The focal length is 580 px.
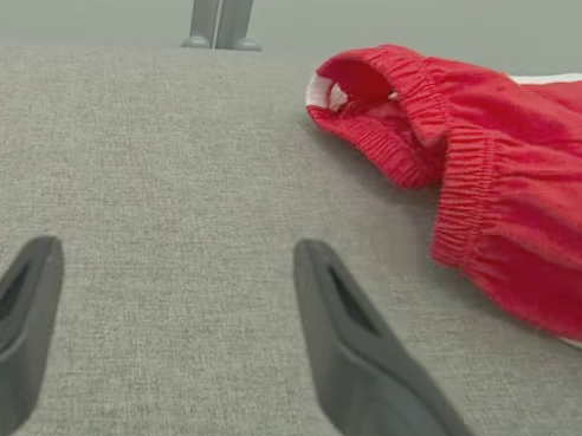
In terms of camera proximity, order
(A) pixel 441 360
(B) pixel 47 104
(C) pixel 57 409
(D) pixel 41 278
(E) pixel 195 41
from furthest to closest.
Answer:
(E) pixel 195 41, (B) pixel 47 104, (A) pixel 441 360, (C) pixel 57 409, (D) pixel 41 278

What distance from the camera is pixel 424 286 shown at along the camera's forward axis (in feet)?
0.847

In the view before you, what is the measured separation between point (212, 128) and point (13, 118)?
10.8 cm

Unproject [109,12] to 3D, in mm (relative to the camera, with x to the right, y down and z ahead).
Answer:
(-221, -256, 688)

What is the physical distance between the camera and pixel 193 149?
0.980ft

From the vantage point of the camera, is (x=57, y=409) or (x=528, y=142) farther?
(x=528, y=142)

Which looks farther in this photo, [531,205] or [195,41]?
[195,41]

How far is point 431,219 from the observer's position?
296mm

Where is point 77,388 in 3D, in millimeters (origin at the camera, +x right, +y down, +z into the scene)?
(-71, 57, 183)

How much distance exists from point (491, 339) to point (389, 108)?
0.122 meters

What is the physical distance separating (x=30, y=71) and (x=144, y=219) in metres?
0.162

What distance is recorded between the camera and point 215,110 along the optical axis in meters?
0.337

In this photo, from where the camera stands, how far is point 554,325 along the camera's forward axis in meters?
0.249

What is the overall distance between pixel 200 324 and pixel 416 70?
0.520 feet

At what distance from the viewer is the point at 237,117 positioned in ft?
1.099

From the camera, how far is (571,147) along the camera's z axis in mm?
265

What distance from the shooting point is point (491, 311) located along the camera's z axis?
258mm

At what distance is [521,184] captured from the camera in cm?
24.3

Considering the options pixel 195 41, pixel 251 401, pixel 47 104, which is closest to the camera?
pixel 251 401

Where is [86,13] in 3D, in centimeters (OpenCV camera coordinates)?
(-24.8, -25.5, 68.1)

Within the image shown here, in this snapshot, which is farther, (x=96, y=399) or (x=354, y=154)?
(x=354, y=154)

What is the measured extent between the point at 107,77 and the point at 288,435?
0.819 feet

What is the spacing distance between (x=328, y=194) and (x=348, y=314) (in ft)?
0.657
